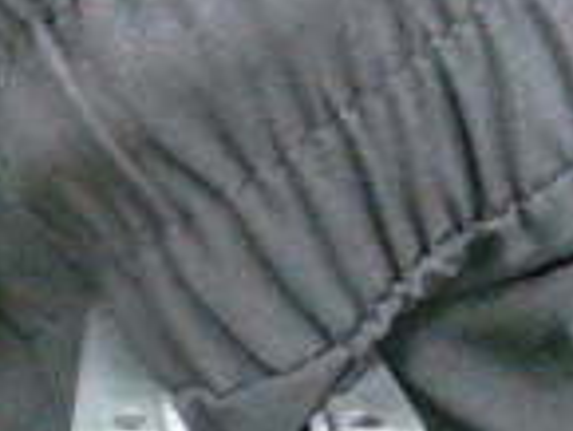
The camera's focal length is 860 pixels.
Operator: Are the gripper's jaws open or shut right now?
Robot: The two jaws look apart, so the gripper is at least partly open.
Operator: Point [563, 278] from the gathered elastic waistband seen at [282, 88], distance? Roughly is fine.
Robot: about 4cm
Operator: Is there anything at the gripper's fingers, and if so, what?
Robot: Grey gathered fabric is right at the fingers and partly covers them, though it's not clear whether it is gripped.
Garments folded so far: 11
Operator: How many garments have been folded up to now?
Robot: 11 garments
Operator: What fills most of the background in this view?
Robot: Dark grey fabric
